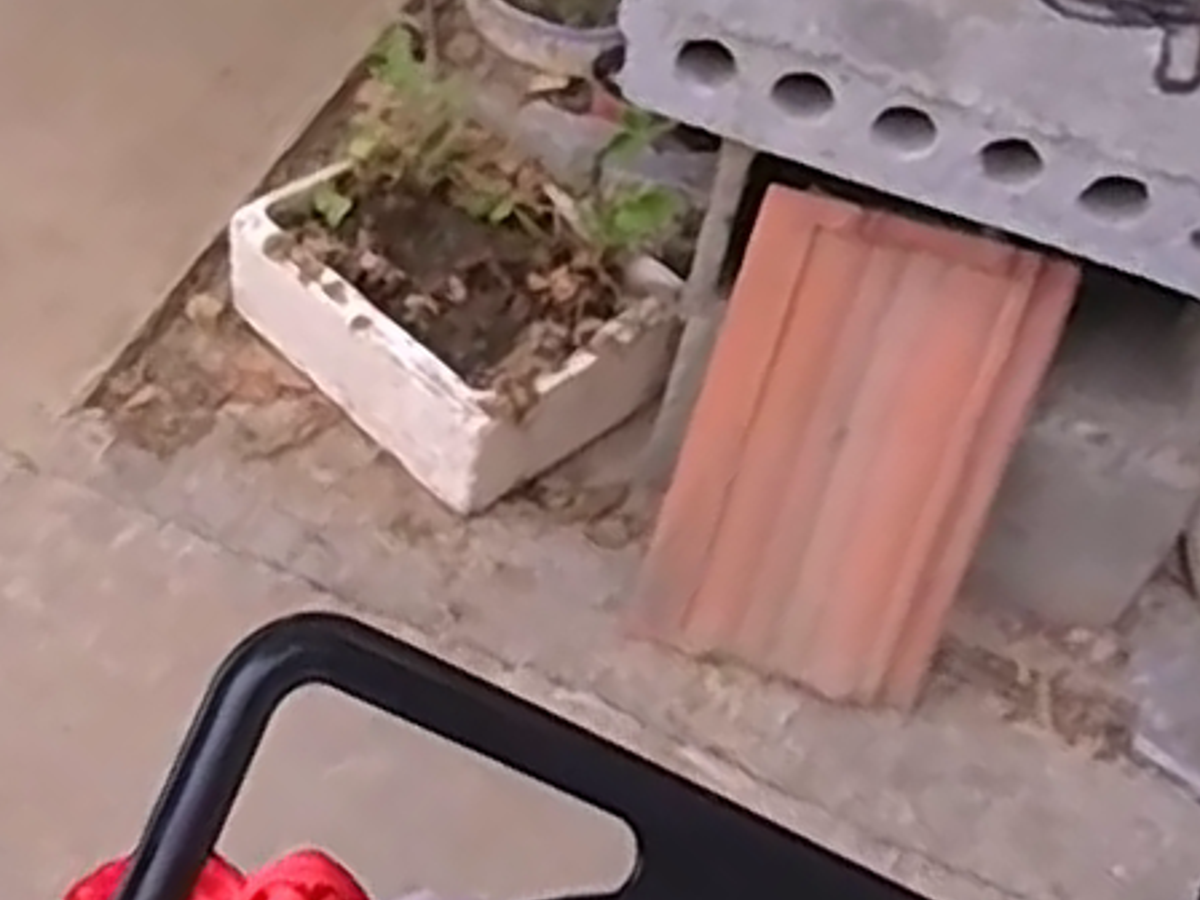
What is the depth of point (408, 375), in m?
1.179
